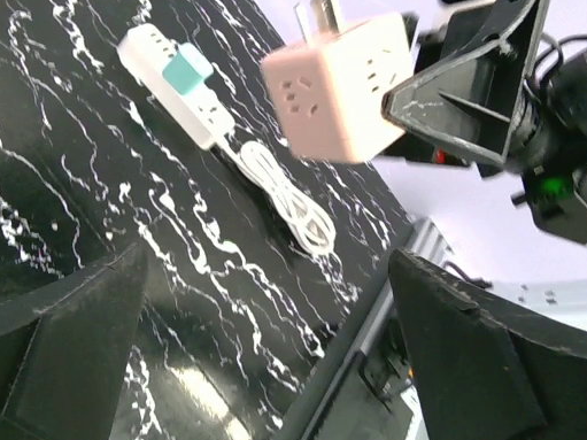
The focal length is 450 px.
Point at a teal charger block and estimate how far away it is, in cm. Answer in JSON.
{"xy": [187, 70], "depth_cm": 50.0}
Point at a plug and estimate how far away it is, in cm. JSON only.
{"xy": [327, 79], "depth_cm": 19.8}
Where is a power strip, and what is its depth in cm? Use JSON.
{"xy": [147, 49], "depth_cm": 51.8}
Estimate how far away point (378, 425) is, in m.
0.540
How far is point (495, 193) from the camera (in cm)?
79.4
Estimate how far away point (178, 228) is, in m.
0.476
